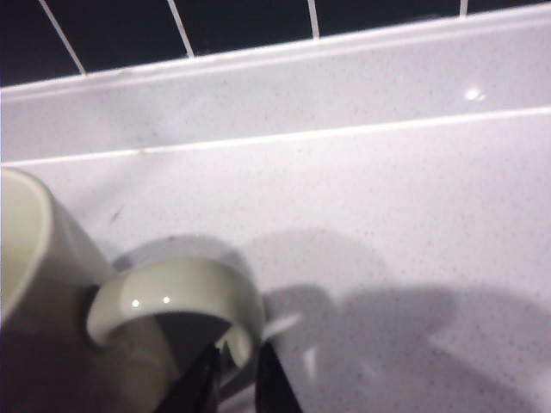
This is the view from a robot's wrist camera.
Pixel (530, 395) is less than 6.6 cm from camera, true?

No

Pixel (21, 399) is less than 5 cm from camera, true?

No

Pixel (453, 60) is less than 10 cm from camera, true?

No

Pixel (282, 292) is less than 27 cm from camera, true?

Yes

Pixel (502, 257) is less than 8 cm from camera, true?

No

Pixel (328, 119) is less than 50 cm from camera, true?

Yes

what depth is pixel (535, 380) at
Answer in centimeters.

Around 12.6 cm.

